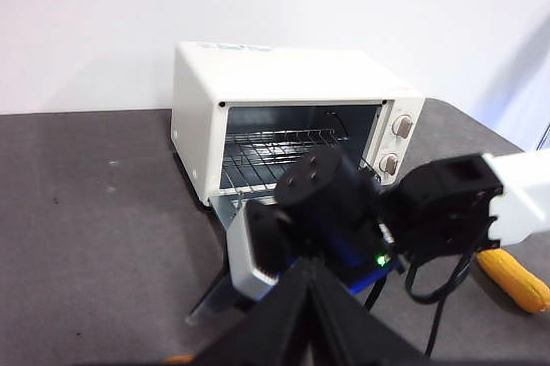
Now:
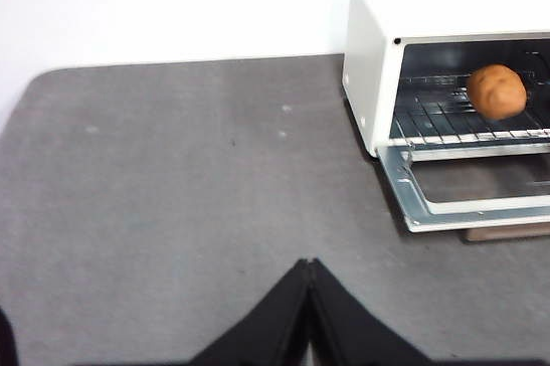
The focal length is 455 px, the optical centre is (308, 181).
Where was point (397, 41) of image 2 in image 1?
[222, 104]
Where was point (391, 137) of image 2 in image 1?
[222, 187]
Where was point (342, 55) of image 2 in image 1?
[169, 111]
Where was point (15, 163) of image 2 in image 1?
out of view
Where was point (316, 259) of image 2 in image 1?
[158, 311]
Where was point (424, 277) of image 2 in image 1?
hidden
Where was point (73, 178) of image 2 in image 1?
out of view
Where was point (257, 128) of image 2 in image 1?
[83, 184]
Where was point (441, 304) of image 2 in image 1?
hidden
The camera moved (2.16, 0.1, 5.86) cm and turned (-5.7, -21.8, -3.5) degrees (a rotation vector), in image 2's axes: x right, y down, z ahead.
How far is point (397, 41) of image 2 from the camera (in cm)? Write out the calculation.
Same point in image 1: (222, 104)
Lens distortion: small
With the camera's turn undone = (222, 104) rotated by (5.7, 21.8, 3.5) degrees = (404, 56)
Shift in y = 56 − 41 = 15 px
Pixels from centre = 56 − 181 = -125 px
Depth = (focal length × move down − pixels from centre × move ahead) ÷ shift = (455 × 0.1 − (-125) × 5.86) ÷ 15 = (45.5 − (-732.5)) ÷ 15 = 778 ÷ 15 = 51.9 cm
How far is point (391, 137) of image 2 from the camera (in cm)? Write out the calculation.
Same point in image 1: (222, 187)
Lens distortion: small
With the camera's turn undone = (222, 187) rotated by (5.7, 21.8, 3.5) degrees = (398, 141)
Shift in x = 398 − 391 = 7 px, too small to triangulate
Estimated depth ≈ 62.2 cm
